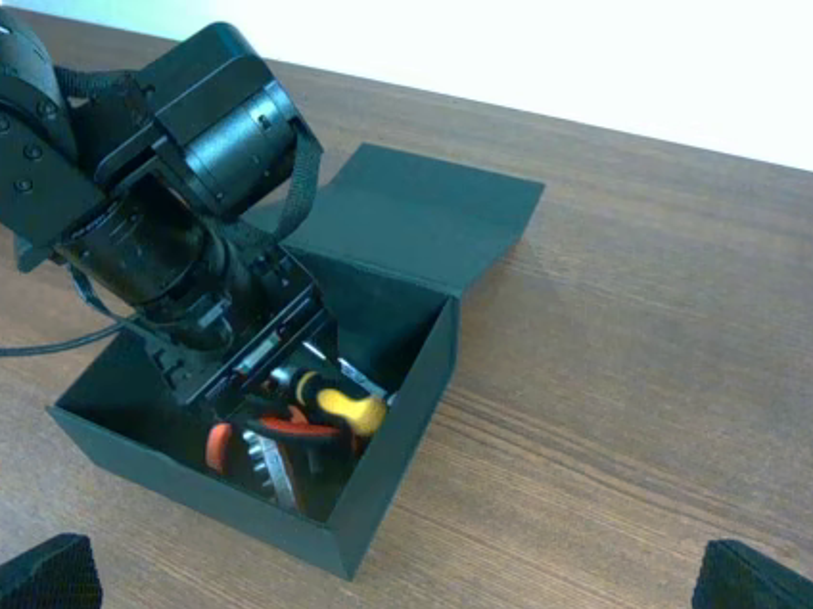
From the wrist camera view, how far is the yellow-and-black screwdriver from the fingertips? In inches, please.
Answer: about 11.7 in
